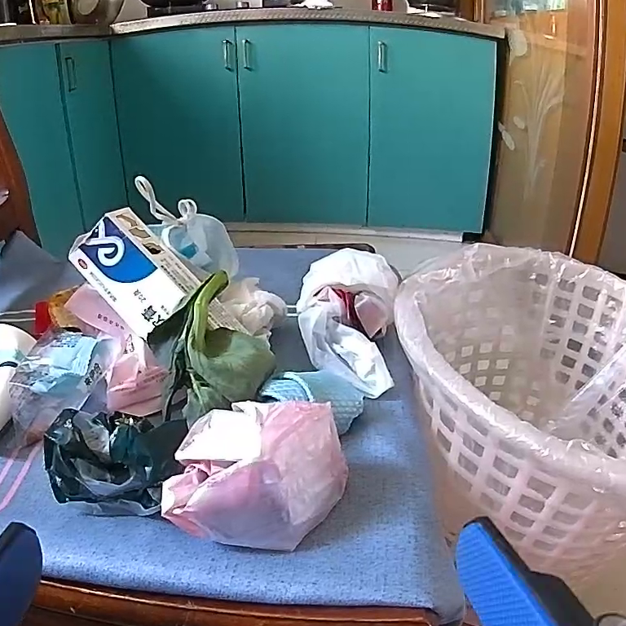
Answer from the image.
Prompt: The blue-white box less wide than 1.4 inches?
Response: No

Prompt: Which is closer to the camera if you compare the white lattice basket and the crumpled pink bag? Use a full sentence.
Response: Between the white lattice basket and the crumpled pink bag, the one more in the foreground is the crumpled pink bag.

Prompt: Depth of the green leaf from the viewer in inches? Use a full sentence.
Response: The estimated depth of the green leaf from the camera is 11.3 inches.

Prompt: Find the depth of the dark green wrapper. In inches, please. Use a full sentence.
Response: In camera coordinates, the dark green wrapper has a depth of 9.6 inches.

Prompt: Estimate depth: the blue-white box. In inches, please. Use a full sentence.
Response: From the viewpoint of this photo, the blue-white box is 12.2 inches away.

